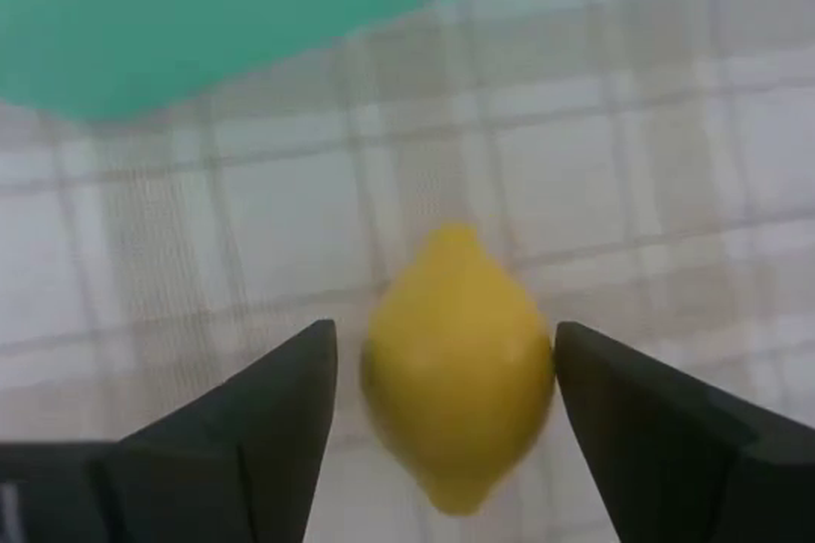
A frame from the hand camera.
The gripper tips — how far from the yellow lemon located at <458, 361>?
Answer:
Estimated at 2.2 centimeters.
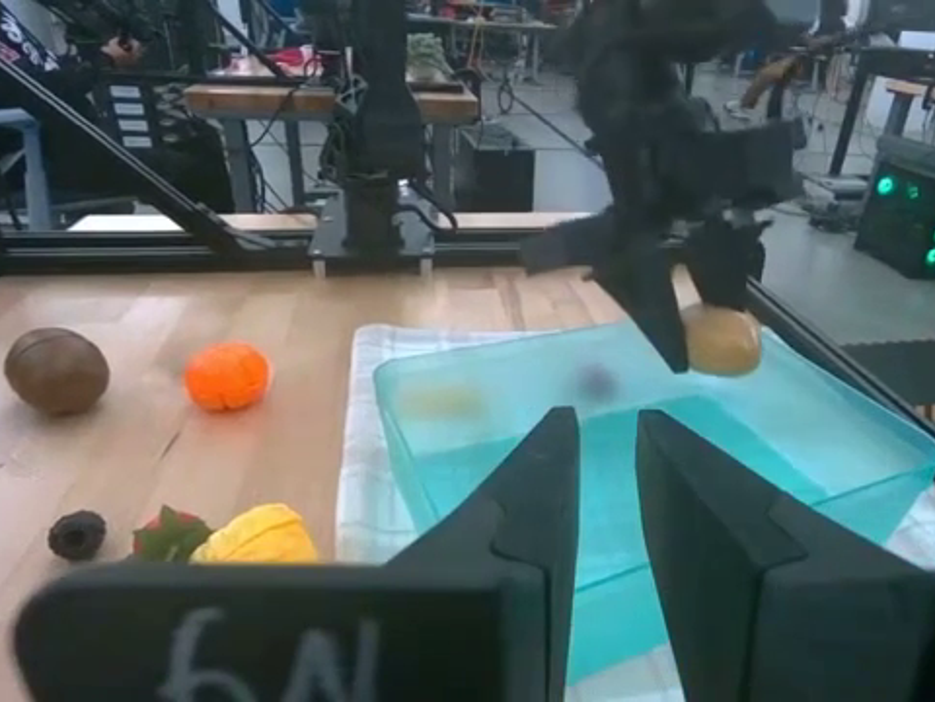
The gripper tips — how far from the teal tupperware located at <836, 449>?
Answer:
Estimated at 32.6 centimeters.
